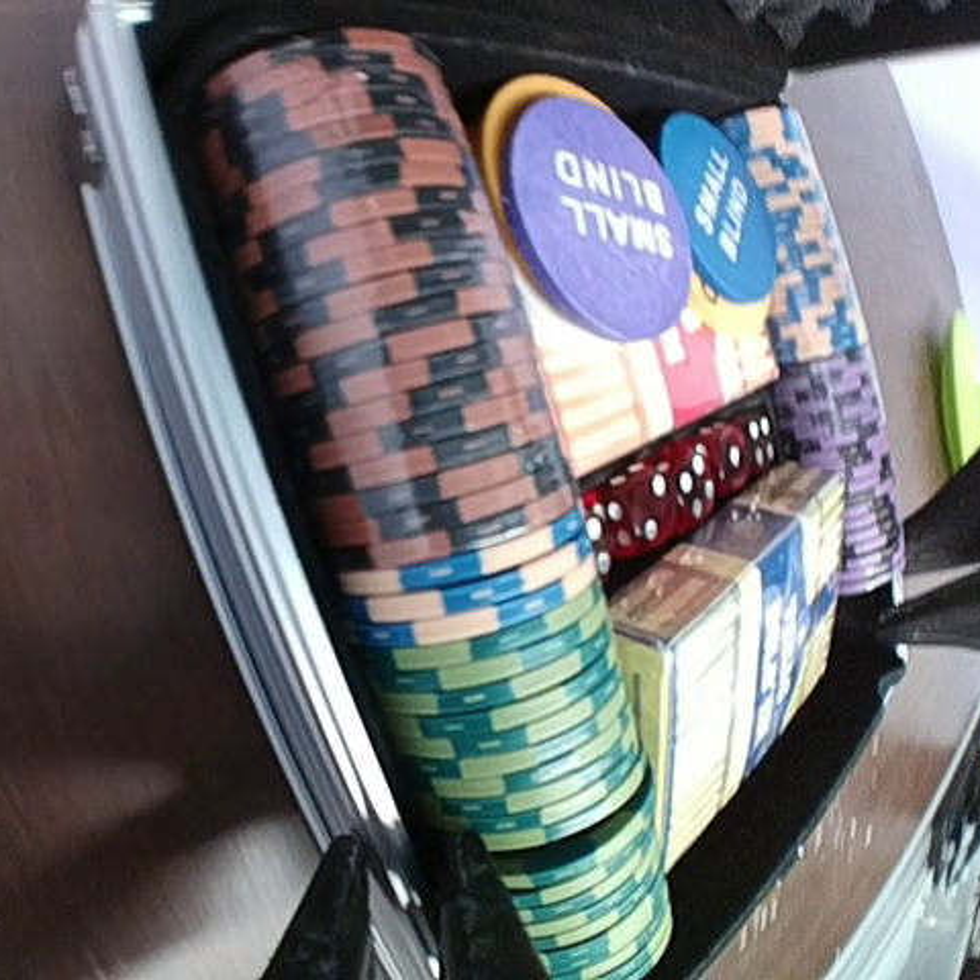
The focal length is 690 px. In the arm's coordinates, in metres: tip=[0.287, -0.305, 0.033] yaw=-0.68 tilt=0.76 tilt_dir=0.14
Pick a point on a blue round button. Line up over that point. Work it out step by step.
Blue round button: pixel (733, 239)
Where the gripper would land: (406, 865)
Error right in the image: about 0.079 m
Error up in the image: about 0.118 m
Image right, in the arm's axes = (cos(yaw), sin(yaw)) = (cos(-0.68), sin(-0.68)) = (0.778, -0.629)
Image up, in the arm's axes = (-sin(yaw), cos(yaw)) = (0.629, 0.778)
Move = error right * image right + error up * image up = 0.079 * (0.778, -0.629) + 0.118 * (0.629, 0.778) = (0.136, 0.042) m
New position = tip + move = (0.287, -0.305) + (0.136, 0.042) = (0.423, -0.263) m
Length of the move = sqrt(0.136^2 + 0.042^2) = 0.142 m
Lined up to begin with (within 0.02 m)? 0.142 >= 0.02, so no
